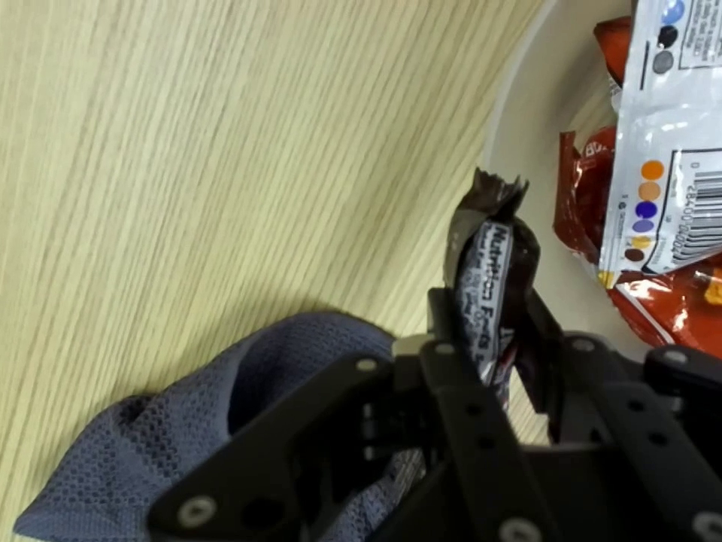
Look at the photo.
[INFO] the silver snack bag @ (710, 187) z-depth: 0.168m
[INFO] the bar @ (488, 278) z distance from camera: 0.146m
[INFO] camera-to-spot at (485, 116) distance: 0.254m
